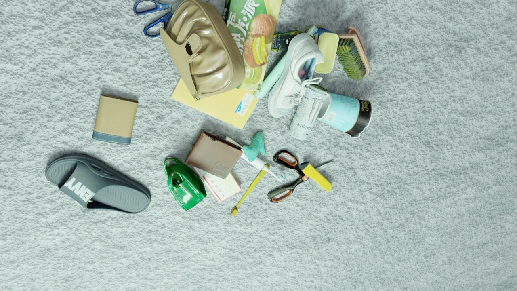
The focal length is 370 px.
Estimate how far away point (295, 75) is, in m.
0.851
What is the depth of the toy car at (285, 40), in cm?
90.1
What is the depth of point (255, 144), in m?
0.986
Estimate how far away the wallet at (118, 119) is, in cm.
89.2
